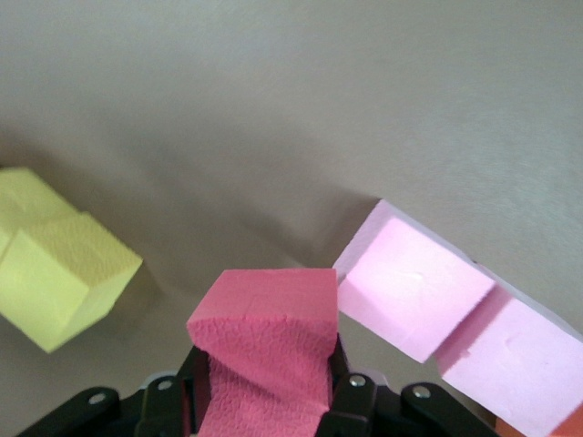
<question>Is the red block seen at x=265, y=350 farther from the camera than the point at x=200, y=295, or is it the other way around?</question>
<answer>point at x=200, y=295</answer>
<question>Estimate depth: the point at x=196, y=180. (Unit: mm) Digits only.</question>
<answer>254</answer>
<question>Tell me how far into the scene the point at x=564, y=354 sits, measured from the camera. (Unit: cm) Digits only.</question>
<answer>18.0</answer>
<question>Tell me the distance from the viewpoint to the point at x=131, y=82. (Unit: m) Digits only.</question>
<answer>0.249</answer>
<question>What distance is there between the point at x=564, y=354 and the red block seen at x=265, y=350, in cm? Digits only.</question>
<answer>15.8</answer>
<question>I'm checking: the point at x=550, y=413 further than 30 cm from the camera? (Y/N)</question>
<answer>N.</answer>
